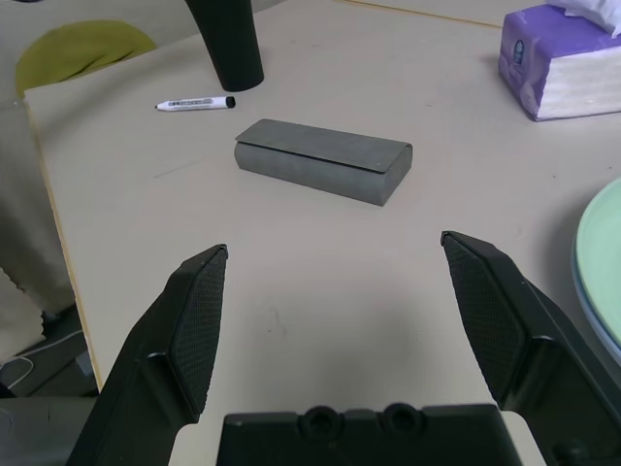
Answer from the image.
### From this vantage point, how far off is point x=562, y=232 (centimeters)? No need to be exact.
That's 26 centimeters.

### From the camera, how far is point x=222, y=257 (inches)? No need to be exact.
Roughly 5 inches from the viewpoint.

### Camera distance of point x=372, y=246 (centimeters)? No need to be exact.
28 centimeters, roughly.

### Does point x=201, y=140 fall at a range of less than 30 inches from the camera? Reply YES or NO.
YES

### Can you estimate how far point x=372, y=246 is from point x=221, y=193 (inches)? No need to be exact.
That's roughly 6 inches.

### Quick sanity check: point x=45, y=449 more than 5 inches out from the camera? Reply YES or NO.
YES

